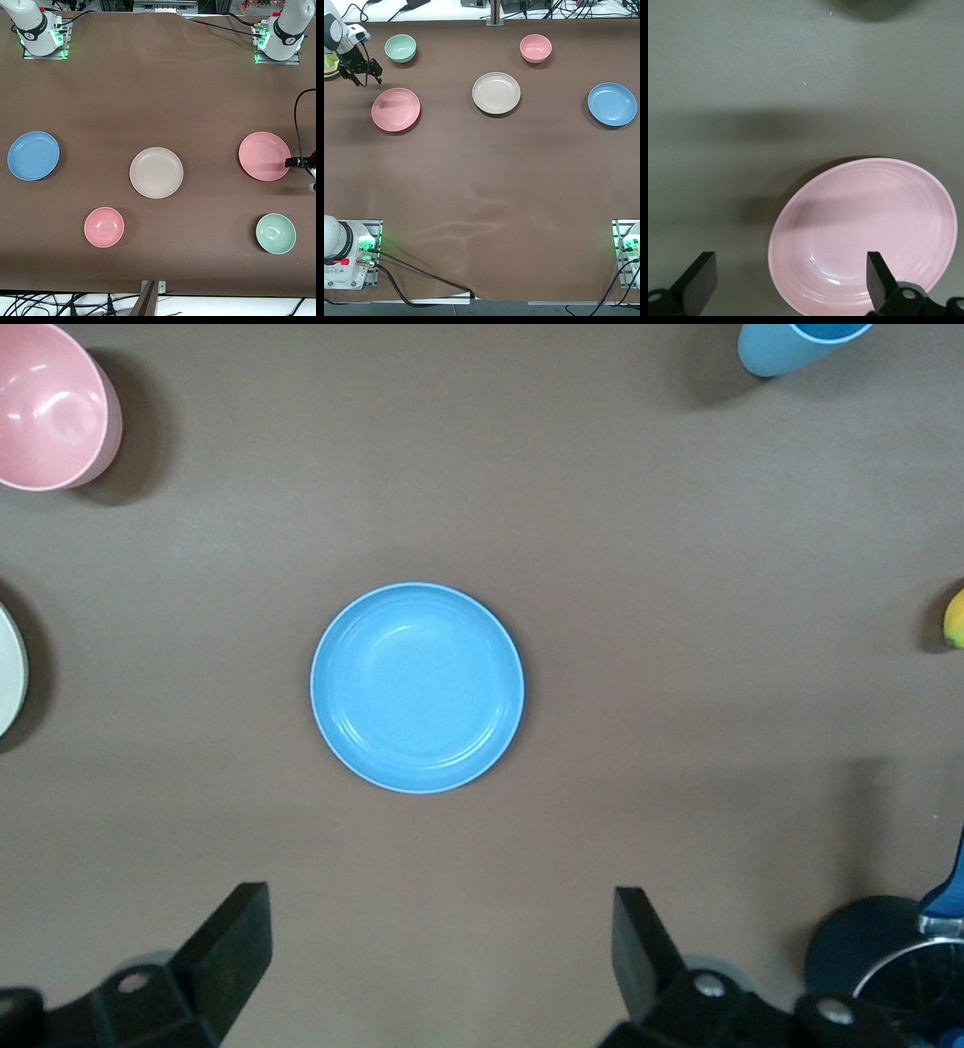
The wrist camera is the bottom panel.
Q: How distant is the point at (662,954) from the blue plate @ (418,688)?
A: 46.1 cm.
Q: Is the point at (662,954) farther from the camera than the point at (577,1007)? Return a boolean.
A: False
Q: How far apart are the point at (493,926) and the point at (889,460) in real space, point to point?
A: 58.7 cm.
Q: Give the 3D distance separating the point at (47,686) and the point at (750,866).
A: 73.3 cm.
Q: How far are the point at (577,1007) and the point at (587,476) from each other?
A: 54.4 cm.
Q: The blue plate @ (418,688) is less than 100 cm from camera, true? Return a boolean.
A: True
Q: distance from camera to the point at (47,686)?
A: 57.7 cm.
